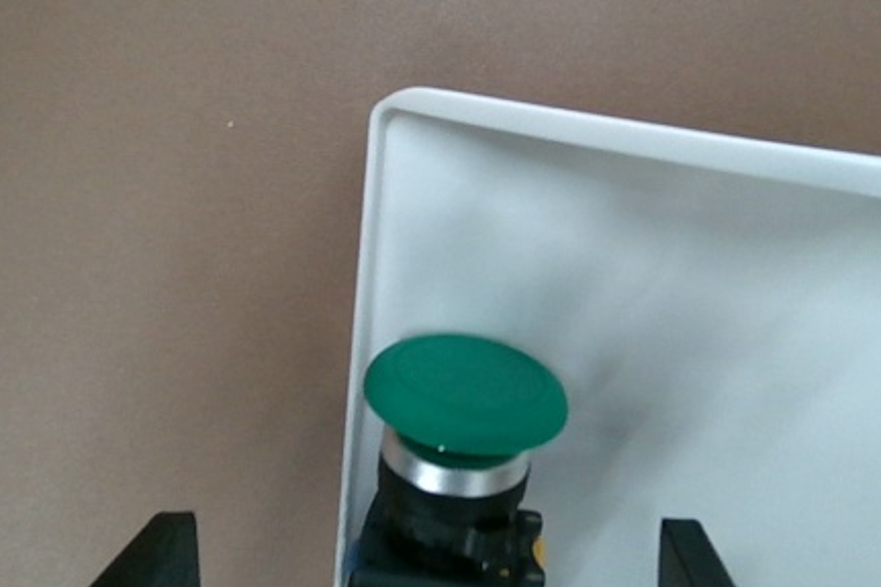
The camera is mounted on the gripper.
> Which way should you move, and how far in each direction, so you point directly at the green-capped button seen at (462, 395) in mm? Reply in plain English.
6 mm right and 34 mm up, then it's aligned.
